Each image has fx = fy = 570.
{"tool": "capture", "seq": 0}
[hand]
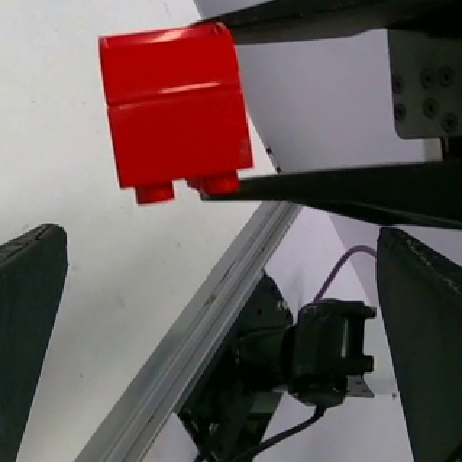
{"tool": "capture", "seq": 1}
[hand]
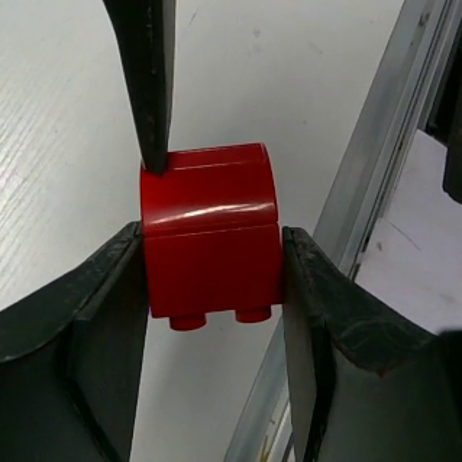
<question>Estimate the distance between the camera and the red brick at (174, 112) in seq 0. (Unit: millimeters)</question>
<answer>132</answer>
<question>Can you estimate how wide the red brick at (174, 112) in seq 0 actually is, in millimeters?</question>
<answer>32</answer>
